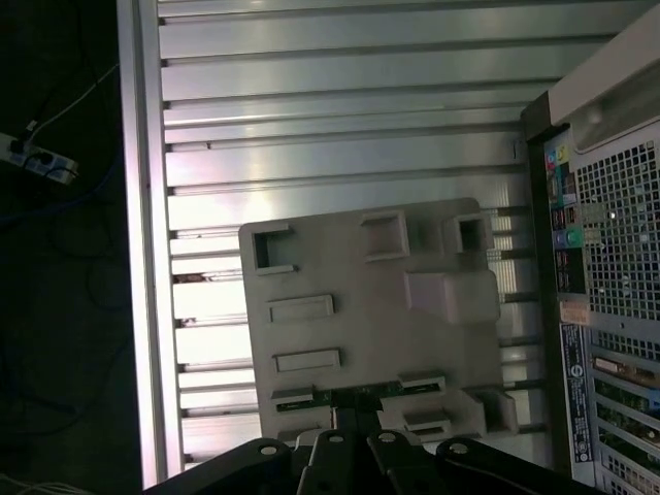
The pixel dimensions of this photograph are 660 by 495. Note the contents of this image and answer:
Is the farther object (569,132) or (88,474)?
(88,474)

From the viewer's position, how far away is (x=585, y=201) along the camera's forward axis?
0.310 meters

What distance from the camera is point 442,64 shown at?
0.377m

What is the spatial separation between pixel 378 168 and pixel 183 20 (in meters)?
0.229

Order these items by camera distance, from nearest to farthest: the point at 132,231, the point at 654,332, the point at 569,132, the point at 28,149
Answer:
1. the point at 654,332
2. the point at 569,132
3. the point at 132,231
4. the point at 28,149

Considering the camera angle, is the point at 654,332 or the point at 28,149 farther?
the point at 28,149

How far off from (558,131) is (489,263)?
12.3 centimetres

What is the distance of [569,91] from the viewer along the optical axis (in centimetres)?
29.4

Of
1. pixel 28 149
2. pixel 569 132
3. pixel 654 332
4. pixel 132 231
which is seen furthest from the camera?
pixel 28 149

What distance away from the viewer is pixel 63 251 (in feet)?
3.836

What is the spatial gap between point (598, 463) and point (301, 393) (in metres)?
0.258

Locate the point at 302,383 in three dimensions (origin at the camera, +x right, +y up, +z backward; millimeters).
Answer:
(-22, -113, -355)

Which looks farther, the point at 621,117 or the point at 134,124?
the point at 134,124

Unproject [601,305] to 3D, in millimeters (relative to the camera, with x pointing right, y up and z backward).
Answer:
(202, -39, -299)

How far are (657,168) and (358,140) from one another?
221 mm

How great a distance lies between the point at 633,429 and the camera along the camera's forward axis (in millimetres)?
296

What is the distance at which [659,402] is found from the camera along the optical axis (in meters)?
0.268

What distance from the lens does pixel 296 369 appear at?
347mm

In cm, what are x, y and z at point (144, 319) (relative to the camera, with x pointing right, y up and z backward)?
(-16.3, -5.8, -36.1)

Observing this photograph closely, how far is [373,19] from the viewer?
0.377 metres

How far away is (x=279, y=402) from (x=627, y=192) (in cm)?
29.5

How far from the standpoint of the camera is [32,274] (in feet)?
3.821

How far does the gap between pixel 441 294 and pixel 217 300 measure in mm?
208
